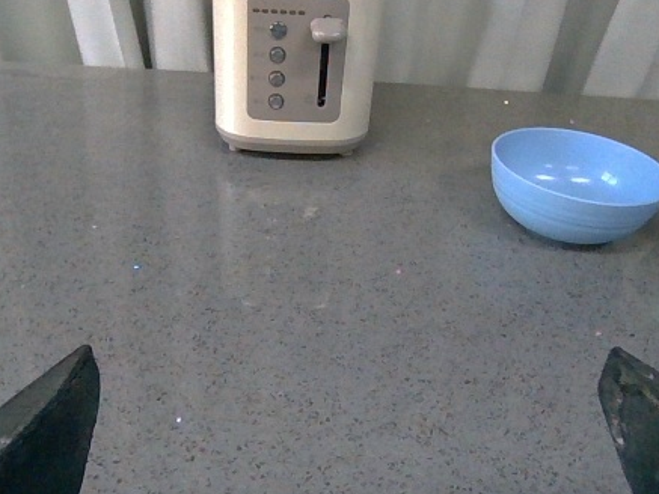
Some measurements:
Find out if point (398, 103) is farther than 48 cm from the camera
(yes/no)
Yes

For this photo, is point (444, 175) or point (498, 198) closer to the camera?
Looking at point (444, 175) and point (498, 198), the camera sits closer to point (498, 198).

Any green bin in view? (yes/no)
No

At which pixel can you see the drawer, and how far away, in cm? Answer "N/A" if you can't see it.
N/A

Tell me how far into the scene the toaster sits, measured from the camera. Answer in cm. Answer "N/A" if you can't see it.
The distance from the camera to the toaster is 50.7 cm.

Tell me how far into the scene the blue bowl sits, measured from the camera. Answer in cm. Answer "N/A" if you can't see it.
The blue bowl has a depth from the camera of 53.5 cm.

